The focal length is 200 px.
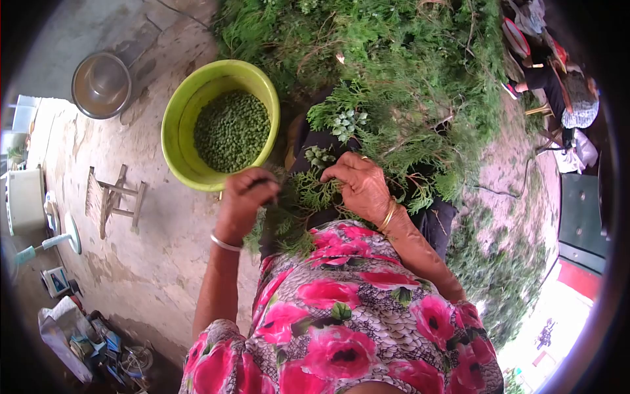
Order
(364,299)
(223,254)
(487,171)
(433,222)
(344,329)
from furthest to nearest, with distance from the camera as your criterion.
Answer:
(487,171) > (433,222) > (223,254) > (364,299) > (344,329)

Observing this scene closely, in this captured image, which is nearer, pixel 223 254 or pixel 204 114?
pixel 223 254

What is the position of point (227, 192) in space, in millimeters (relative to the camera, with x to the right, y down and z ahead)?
(-115, 5, 279)

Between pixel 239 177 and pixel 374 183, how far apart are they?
20.0 cm

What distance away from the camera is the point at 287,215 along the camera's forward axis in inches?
12.22

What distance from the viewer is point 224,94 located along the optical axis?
0.717m

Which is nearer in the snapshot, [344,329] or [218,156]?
[344,329]

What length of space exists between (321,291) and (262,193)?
0.539 feet

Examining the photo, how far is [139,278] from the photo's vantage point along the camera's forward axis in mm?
848

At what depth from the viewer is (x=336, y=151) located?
33.6 cm

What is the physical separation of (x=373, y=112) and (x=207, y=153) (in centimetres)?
66.4

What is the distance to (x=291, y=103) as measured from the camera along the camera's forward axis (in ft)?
2.477

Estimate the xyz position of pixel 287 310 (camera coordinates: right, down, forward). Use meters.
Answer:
(-0.021, 0.131, 0.191)

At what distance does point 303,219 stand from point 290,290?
0.136m

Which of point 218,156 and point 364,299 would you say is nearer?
point 364,299

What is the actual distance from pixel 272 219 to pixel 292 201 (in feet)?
0.159

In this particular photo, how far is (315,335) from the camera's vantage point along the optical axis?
0.151 meters

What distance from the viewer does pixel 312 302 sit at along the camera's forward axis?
0.181 meters

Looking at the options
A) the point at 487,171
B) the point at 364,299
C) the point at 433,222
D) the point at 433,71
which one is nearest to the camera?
the point at 364,299

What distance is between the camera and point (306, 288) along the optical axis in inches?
7.96

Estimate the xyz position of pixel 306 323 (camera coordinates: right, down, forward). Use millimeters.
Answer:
(0, 127, 160)

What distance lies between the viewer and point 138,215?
2.657ft

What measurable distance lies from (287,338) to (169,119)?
77.9 centimetres
